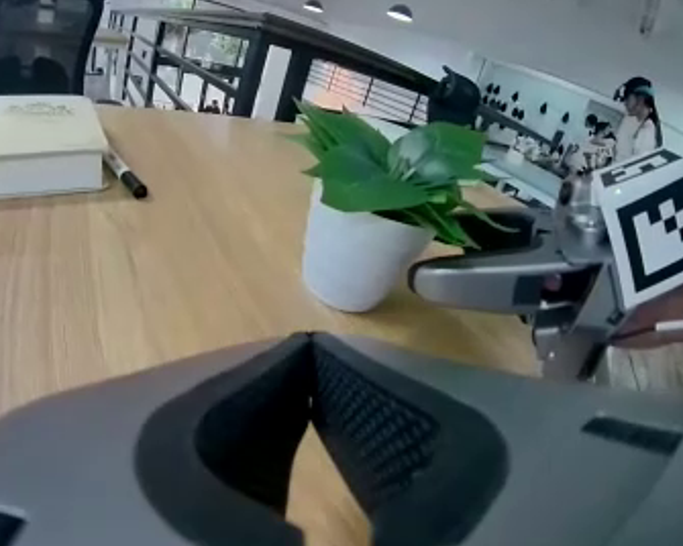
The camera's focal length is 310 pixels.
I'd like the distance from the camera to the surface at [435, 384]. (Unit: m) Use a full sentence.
Along the camera's viewing axis, the surface at [435, 384] is 0.080 metres out.
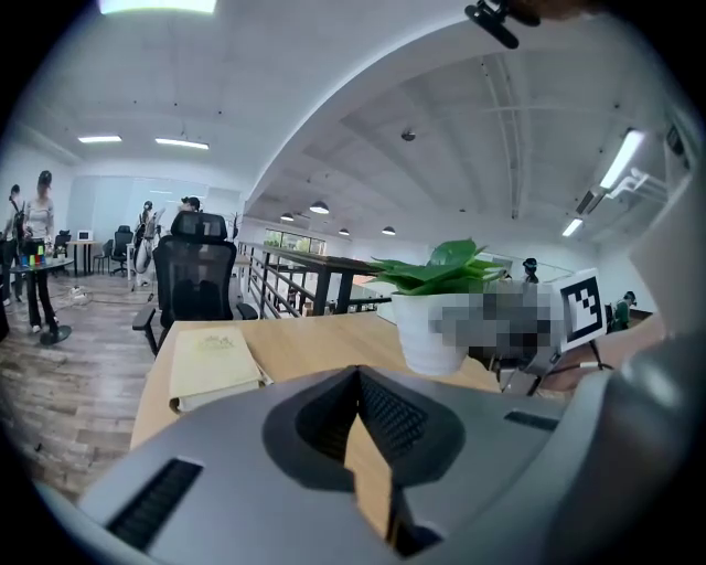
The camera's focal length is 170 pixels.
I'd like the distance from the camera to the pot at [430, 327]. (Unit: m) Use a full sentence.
Along the camera's viewing axis, the pot at [430, 327] is 0.163 metres out.
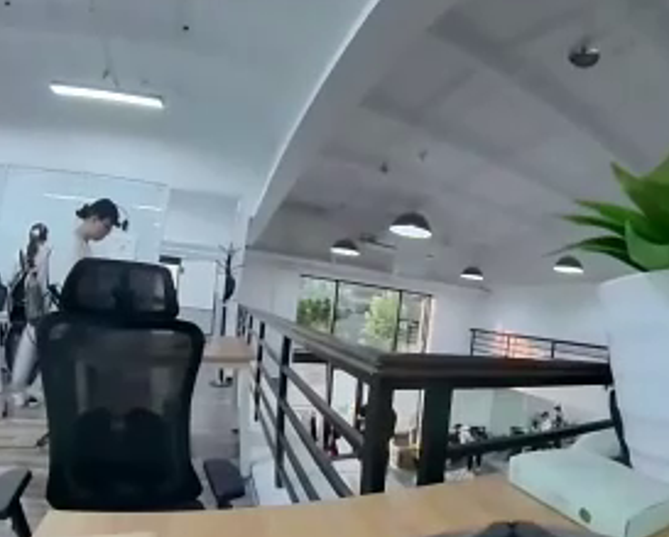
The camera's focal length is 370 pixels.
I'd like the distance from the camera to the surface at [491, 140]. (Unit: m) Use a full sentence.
Along the camera's viewing axis, the surface at [491, 140] is 4.504 metres out.
